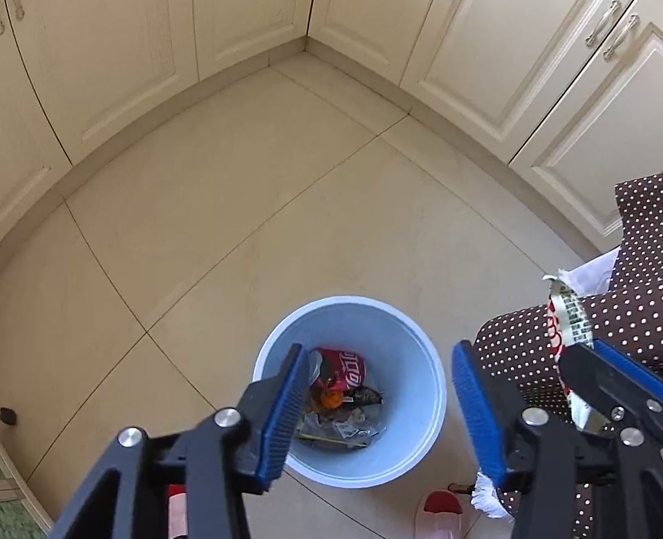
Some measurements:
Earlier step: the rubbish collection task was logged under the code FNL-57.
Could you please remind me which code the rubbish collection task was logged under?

FNL-57

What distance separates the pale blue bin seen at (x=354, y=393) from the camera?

603 millimetres

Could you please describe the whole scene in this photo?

A pale blue bin with some rubbish in it stands on a beige tiled floor, with cream cabinets behind it. Black gripper parts with blue pads reach in from the bottom of the view. On the right there is dark fabric with white polka dots and a crumpled wrapper.

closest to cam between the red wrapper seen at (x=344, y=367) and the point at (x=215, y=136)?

The red wrapper seen at (x=344, y=367)

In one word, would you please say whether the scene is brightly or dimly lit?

Brightly

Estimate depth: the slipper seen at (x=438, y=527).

492 millimetres

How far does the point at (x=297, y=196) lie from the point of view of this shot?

813 millimetres

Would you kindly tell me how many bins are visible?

There is one bin.

